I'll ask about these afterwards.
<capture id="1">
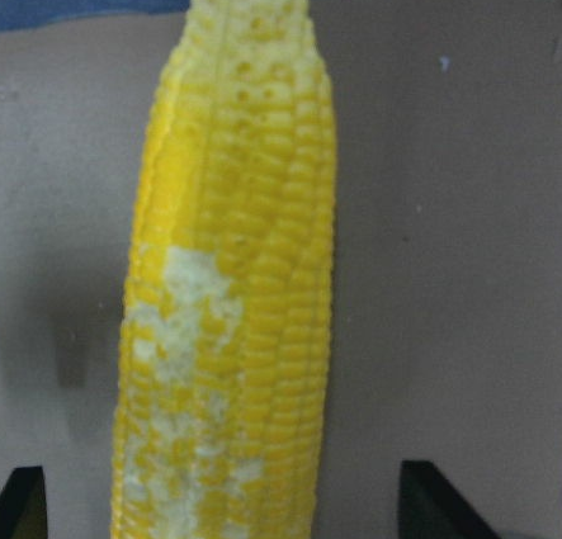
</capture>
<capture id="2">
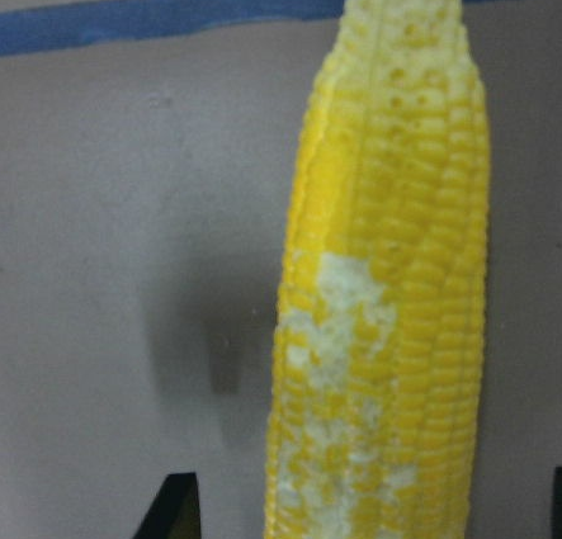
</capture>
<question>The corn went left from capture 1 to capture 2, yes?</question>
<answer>No</answer>
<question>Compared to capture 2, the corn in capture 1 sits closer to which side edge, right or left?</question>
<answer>Left</answer>
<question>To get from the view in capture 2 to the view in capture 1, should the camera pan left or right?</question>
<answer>Right</answer>
